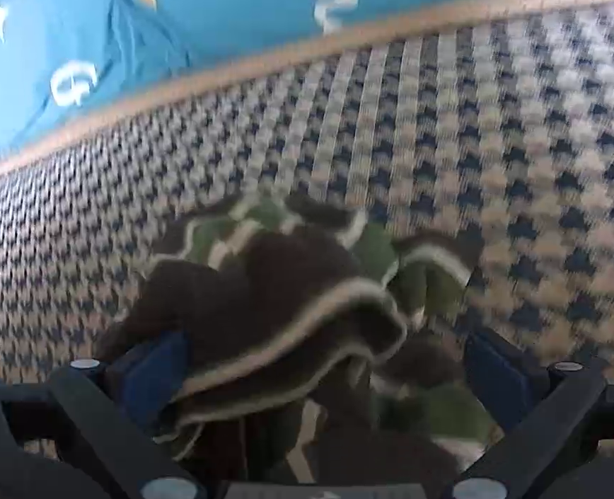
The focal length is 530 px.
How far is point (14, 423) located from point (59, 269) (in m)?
0.329

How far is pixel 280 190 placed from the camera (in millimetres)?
318

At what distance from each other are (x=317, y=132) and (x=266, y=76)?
104mm

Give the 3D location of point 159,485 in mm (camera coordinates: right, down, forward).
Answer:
(-19, 30, 61)

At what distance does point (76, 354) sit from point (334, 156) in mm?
210

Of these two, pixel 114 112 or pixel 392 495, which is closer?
pixel 392 495

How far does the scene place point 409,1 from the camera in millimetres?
367

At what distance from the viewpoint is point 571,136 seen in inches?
9.66

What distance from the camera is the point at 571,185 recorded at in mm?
231

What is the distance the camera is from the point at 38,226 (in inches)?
17.09

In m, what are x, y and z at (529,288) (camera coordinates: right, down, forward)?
(0.097, 0.018, 0.215)

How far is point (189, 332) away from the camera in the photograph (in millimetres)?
133

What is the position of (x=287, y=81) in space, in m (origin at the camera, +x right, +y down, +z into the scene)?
(-0.015, -0.127, 0.387)

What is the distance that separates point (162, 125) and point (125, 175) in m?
0.057

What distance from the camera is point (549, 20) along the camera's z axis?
0.305 metres

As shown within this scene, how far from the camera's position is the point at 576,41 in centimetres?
28.3

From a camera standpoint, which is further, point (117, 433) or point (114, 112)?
point (114, 112)

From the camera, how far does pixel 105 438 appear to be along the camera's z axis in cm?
7.0

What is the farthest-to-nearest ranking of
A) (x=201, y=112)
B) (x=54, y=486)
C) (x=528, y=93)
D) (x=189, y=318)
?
1. (x=201, y=112)
2. (x=528, y=93)
3. (x=189, y=318)
4. (x=54, y=486)

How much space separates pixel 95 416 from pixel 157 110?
423 mm

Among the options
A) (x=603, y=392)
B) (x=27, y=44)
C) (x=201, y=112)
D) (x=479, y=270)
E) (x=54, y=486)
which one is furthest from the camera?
(x=27, y=44)

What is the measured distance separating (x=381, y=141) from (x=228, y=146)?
0.120 metres

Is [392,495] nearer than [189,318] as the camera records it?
Yes
